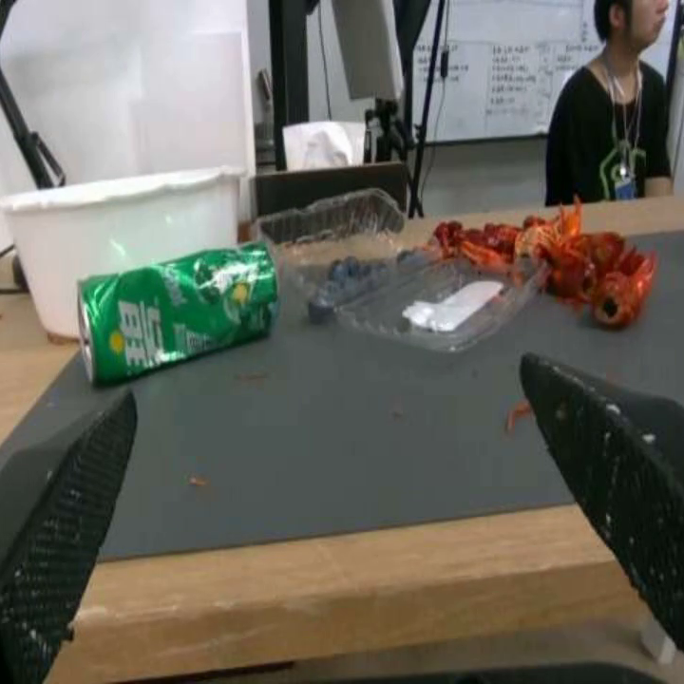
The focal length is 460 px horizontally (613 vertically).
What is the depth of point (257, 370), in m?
0.329
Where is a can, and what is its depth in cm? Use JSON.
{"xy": [152, 316], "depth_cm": 32.6}
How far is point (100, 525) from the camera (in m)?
0.096
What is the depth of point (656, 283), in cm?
42.4
